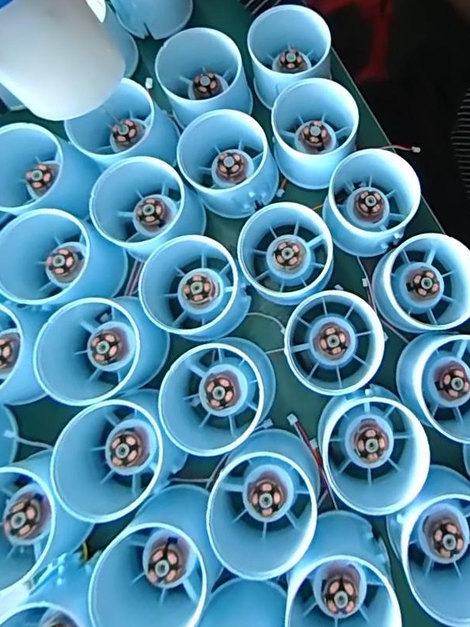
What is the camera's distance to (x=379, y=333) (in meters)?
0.249

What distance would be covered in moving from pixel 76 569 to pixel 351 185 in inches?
10.08

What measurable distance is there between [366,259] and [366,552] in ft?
0.507

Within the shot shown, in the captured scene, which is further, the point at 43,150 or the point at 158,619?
the point at 43,150

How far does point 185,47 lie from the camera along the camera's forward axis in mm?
280

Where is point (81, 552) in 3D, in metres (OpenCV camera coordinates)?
(-0.074, 0.118, 0.311)

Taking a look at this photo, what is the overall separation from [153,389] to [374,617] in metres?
0.163

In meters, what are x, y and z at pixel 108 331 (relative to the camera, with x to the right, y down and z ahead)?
(-0.066, 0.004, 0.293)

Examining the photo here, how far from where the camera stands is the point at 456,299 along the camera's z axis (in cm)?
27.1

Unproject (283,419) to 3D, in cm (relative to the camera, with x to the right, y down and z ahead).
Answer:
(3.3, 5.7, 30.2)

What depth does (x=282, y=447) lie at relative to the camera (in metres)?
0.297

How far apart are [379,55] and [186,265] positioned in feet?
2.804

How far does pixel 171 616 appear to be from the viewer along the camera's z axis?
10.99 inches

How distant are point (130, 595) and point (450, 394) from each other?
190mm

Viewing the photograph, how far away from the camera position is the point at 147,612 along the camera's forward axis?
0.933ft

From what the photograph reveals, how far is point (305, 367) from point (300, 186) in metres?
0.115

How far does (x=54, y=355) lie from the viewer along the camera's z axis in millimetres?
303

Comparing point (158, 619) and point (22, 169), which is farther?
point (22, 169)

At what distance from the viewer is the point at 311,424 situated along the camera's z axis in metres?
0.297

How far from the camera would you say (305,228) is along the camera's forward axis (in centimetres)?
29.8
